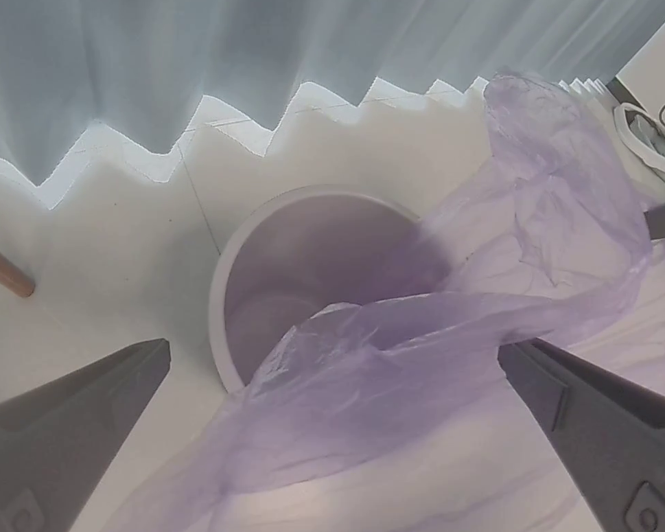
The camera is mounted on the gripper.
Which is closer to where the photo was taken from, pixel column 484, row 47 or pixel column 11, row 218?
pixel column 11, row 218

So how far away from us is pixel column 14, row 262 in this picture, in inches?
15.7

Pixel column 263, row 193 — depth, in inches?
23.0

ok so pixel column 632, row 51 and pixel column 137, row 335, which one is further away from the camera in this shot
pixel column 632, row 51

